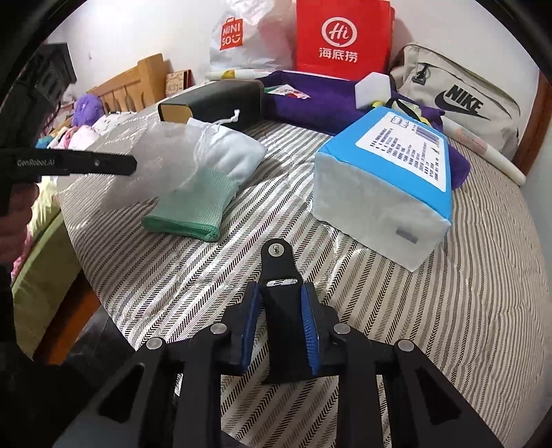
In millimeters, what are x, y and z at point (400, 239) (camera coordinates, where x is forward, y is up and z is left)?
(117, -3, -74)

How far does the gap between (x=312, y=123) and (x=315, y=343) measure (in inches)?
10.09

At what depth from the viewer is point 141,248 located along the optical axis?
14.3cm

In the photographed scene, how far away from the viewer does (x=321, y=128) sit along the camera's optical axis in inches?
9.74

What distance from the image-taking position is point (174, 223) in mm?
145

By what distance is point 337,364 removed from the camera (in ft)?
0.208

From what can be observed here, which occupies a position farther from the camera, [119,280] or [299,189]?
[299,189]

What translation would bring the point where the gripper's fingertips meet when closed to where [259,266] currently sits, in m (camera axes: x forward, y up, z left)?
(0.007, 0.016, 0.015)

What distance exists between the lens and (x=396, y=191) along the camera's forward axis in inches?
3.89

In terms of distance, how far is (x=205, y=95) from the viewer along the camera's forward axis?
7.30 inches

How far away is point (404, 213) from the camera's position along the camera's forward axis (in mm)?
103

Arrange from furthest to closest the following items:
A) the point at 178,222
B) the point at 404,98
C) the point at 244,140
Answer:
the point at 404,98 → the point at 244,140 → the point at 178,222

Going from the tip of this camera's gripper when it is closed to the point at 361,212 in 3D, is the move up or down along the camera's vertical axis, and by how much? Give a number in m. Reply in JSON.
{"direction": "up", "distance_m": 0.050}

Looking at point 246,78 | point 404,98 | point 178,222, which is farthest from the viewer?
point 246,78

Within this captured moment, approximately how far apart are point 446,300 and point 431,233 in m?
0.065

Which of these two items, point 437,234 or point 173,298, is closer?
point 437,234

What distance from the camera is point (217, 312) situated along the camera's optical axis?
11.8 cm

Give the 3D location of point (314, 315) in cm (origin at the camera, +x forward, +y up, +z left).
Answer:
(8.8, -3.6, -1.5)

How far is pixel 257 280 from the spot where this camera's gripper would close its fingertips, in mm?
17

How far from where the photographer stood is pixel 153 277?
12.9 cm

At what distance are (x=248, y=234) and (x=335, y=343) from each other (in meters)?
0.101

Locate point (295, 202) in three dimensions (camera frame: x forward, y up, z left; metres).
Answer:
(0.170, 0.025, -0.012)

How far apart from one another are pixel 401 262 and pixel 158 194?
0.199 metres

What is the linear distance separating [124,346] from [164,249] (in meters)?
0.080

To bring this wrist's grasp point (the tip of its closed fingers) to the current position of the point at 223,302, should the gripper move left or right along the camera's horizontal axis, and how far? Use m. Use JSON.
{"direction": "left", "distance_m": 0.036}

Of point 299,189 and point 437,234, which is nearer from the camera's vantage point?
point 437,234

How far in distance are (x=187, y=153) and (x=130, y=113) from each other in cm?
132.6
